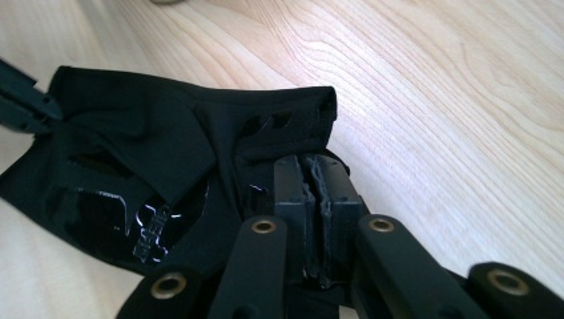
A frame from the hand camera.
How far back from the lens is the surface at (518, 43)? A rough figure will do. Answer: 19 cm
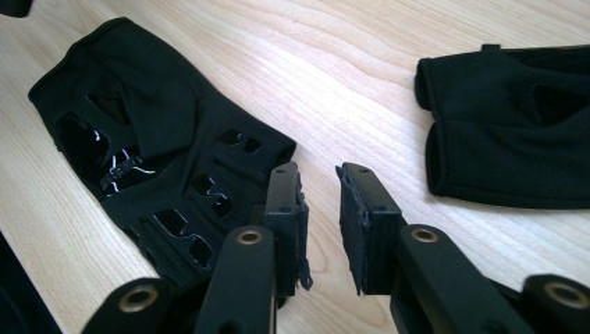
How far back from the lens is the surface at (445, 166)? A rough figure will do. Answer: 15 cm
